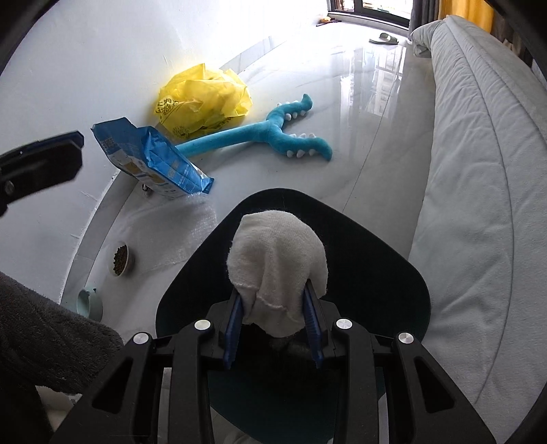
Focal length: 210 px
Query: Tell me if pixel column 261, row 284 is beyond 18 cm from the camera. (yes/no)
Result: no
Query: Find the real distance, not the image one, between pixel column 392, row 108 and pixel column 196, row 338. Report lengths in cm. Just the number.
Result: 83.0
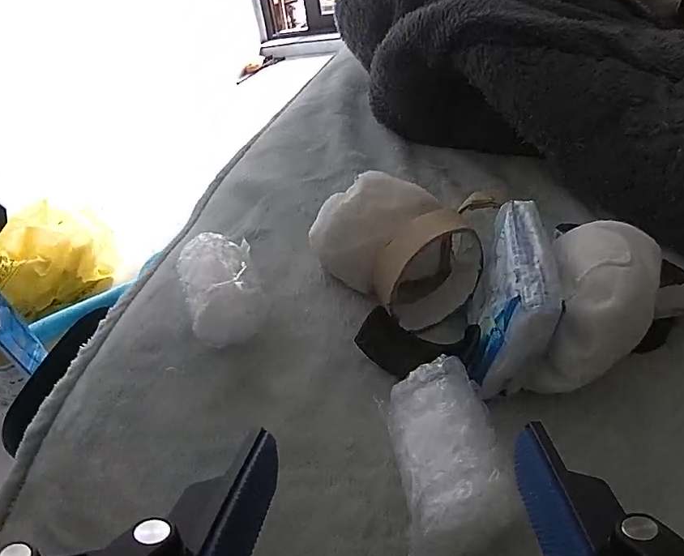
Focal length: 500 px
Query: Tell me if pixel column 455, row 504 is beyond 8 cm from the camera. (yes/no)
Result: yes
Query: Find the real distance, not the image one, between pixel column 405, row 493 and pixel column 662, row 280. Report lengths in cm. Just the number.
Result: 14.6
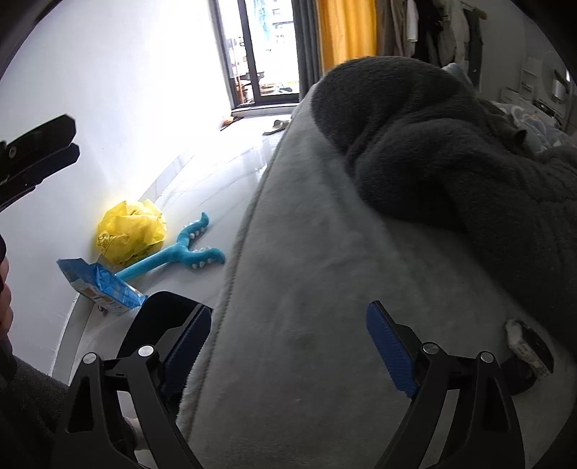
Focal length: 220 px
Query: Tell me if pixel column 448, row 303 is beyond 29 cm from the camera. (yes/no)
Result: no
Query: Find the real distance, not the image one, between pixel column 446, row 276 and pixel column 362, row 69. Report lengths in cm. Just the number.
Result: 24.6
